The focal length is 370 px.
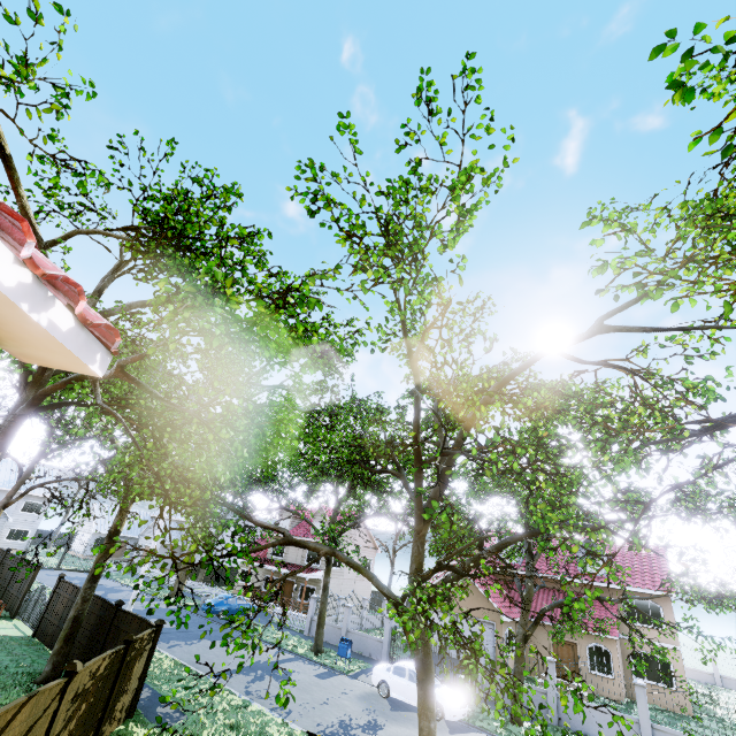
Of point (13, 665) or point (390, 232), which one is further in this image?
point (13, 665)

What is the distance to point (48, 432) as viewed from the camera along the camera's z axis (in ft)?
90.8

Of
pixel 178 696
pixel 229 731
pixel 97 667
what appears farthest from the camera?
pixel 178 696

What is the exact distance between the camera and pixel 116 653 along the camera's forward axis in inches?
389

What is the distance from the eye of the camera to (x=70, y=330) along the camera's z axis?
99.9 inches

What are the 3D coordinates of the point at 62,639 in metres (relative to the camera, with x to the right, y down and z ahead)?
(-11.06, 9.85, 13.33)

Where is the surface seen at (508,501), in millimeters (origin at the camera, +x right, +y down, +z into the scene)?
(7112, 6764, 18578)

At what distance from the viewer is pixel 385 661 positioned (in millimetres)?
22750

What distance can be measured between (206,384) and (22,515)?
42.5 metres

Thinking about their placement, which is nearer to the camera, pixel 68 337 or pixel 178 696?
pixel 68 337

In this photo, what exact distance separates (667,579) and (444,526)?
57.8 ft

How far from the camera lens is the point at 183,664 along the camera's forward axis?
1739 cm

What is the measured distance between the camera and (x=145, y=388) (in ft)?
21.6

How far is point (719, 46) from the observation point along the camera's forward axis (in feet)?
8.64

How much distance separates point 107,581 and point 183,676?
27.5 m

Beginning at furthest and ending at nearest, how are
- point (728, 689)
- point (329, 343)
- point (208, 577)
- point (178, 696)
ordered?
1. point (208, 577)
2. point (728, 689)
3. point (178, 696)
4. point (329, 343)

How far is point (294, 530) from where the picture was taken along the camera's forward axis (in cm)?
3744

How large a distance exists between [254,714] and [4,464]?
168ft

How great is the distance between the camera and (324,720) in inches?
555

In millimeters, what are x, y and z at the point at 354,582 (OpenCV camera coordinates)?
(-1313, 21291, 36531)

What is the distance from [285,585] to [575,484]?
34.4 metres

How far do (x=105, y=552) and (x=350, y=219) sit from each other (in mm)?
16645

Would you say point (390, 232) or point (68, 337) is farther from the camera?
point (390, 232)
